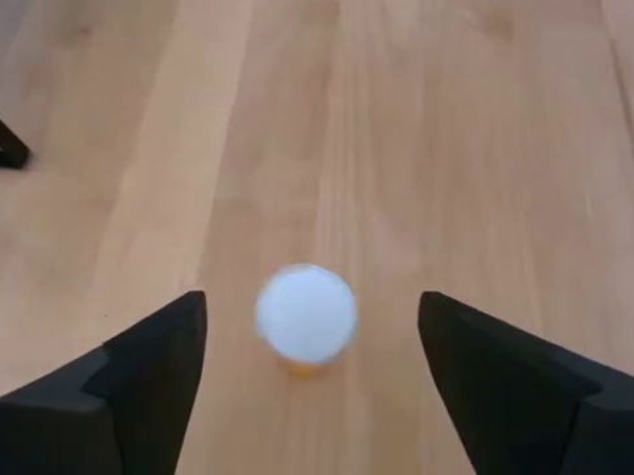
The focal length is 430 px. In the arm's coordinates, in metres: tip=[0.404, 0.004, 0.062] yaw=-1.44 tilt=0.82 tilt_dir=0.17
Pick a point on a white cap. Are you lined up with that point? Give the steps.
White cap: at (305, 313)
Where the gripper would land if it went straight down: (310, 317)
Offset right in the picture ≈ -0.001 m
Offset up in the picture ≈ 0.001 m
Picture right, in the arm's axes = (cos(yaw), sin(yaw)) = (cos(-1.44), sin(-1.44)) = (0.130, -0.991)
Picture up, in the arm's axes = (-sin(yaw), cos(yaw)) = (0.991, 0.130)
Move = offset right × picture right + offset up × picture up = -0.001 × (0.130, -0.991) + 0.001 × (0.991, 0.130) = (0.001, 0.001) m
Goal = tip + move = (0.404, 0.004) + (0.001, 0.001) = (0.405, 0.005) m
Distance to move = √(0.001² + 0.001²) = 0.001 m
Lined up (within 0.02 m)? 0.001 < 0.02, so yes
